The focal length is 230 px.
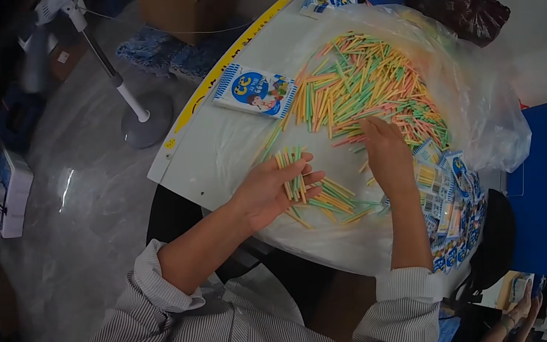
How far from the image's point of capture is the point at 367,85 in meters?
0.37

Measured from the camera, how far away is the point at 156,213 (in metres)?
0.48

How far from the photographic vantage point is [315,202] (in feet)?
1.02

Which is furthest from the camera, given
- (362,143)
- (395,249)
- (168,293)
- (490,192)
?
(490,192)

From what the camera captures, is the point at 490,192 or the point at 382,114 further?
the point at 490,192

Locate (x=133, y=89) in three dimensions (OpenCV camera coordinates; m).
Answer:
(-0.679, -0.396, 0.875)

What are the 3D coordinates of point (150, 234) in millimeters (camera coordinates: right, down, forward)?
(-291, 135, 451)

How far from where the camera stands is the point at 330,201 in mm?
320

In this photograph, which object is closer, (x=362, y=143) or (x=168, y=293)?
(x=168, y=293)

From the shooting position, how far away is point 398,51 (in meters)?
0.39

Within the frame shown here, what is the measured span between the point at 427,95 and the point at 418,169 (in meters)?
0.19

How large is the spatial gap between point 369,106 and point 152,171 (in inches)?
14.42

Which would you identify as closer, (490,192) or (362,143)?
(362,143)

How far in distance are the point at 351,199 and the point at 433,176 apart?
0.540ft

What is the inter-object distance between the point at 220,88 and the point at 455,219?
467 millimetres

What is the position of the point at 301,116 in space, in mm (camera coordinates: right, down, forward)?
(41, -84, 338)

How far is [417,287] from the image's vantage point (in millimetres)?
217

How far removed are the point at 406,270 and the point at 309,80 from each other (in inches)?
12.73

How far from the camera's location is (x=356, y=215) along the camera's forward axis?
0.33m

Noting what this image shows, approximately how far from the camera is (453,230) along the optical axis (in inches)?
12.34

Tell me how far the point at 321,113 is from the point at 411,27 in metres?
0.23

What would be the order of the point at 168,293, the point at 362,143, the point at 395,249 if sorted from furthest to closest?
1. the point at 362,143
2. the point at 395,249
3. the point at 168,293

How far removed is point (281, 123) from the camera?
12.94 inches
